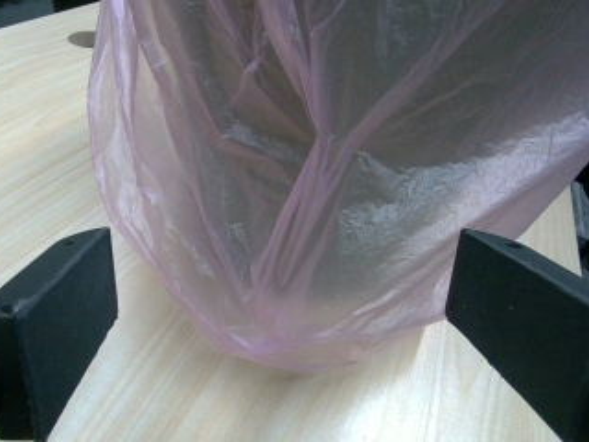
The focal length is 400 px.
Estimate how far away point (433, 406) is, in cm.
20.3
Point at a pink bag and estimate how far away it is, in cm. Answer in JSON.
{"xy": [323, 131], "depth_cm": 12.1}
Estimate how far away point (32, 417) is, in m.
0.065
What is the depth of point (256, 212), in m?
0.158
